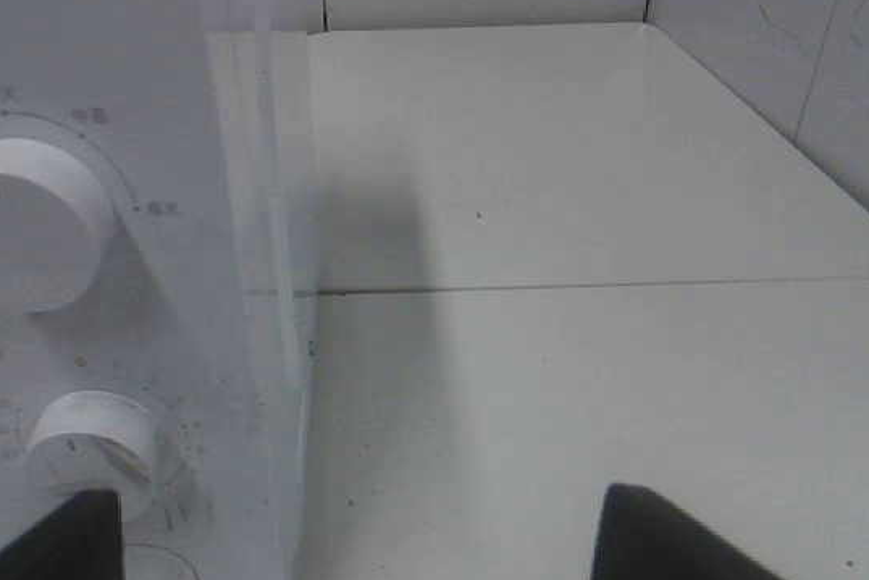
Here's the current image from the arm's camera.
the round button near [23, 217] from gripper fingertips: 0.11 m
